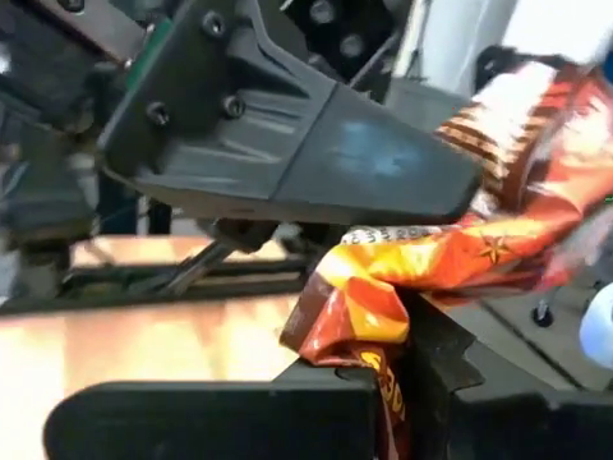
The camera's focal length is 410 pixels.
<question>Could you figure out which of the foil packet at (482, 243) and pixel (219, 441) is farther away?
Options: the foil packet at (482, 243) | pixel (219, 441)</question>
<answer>the foil packet at (482, 243)</answer>
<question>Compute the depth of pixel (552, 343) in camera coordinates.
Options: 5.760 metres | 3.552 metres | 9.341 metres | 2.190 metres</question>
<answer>2.190 metres</answer>
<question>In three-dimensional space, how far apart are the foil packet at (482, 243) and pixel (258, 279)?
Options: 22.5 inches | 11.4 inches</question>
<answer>22.5 inches</answer>
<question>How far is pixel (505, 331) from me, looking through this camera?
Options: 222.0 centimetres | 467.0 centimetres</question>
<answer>222.0 centimetres</answer>
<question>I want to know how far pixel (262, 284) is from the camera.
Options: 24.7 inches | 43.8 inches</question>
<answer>24.7 inches</answer>
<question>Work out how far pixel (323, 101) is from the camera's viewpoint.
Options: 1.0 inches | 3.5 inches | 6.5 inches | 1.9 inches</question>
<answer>3.5 inches</answer>
